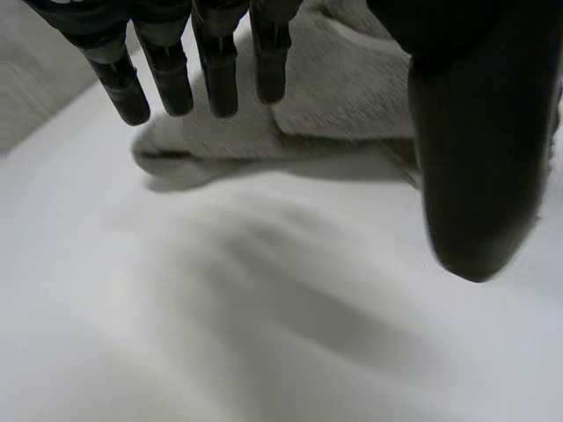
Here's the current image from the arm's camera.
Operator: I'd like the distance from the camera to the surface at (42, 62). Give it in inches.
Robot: That's 23.6 in.
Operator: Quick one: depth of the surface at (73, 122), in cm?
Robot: 56.1 cm from the camera.
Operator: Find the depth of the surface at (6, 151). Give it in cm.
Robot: Roughly 58.6 cm.
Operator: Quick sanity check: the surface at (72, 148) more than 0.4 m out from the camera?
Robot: Yes.
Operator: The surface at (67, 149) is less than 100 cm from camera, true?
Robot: Yes.
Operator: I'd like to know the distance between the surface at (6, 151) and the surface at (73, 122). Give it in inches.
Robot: 5.5 in
